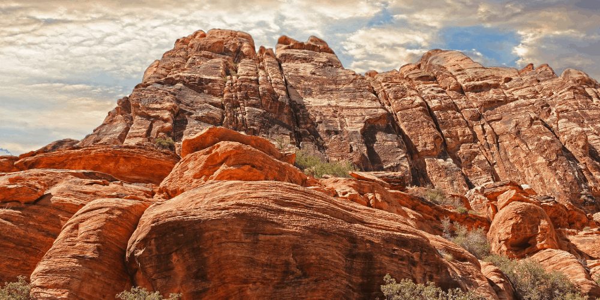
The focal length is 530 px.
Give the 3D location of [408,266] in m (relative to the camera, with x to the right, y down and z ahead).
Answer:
(3.42, 3.68, 16.59)

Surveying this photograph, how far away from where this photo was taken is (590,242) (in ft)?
106

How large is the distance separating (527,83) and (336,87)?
25351mm

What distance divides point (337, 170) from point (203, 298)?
98.6 ft

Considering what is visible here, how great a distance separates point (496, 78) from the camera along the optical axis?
70.2 metres

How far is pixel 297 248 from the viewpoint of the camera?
601 inches

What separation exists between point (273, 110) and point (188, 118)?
10015 millimetres

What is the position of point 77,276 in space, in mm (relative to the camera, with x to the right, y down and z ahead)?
(-6227, 3545, 14695)

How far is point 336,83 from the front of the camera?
219 ft

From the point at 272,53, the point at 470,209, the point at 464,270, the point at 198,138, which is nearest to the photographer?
the point at 464,270

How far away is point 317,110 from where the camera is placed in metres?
62.0

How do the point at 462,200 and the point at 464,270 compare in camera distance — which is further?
the point at 462,200

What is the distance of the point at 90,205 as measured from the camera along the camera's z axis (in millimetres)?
17391

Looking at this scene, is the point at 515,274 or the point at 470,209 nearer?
the point at 515,274

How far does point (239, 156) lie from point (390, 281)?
10.5 meters

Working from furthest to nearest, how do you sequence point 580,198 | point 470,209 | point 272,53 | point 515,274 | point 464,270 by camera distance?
point 272,53
point 580,198
point 470,209
point 515,274
point 464,270

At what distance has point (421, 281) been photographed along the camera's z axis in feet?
54.7

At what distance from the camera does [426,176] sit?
57.6 metres

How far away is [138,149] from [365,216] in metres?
15.4

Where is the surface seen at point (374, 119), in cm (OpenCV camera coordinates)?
(866, -351, 6100)

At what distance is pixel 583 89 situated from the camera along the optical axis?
219 feet

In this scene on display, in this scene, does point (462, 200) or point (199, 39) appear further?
point (199, 39)

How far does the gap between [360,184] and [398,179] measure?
9798mm
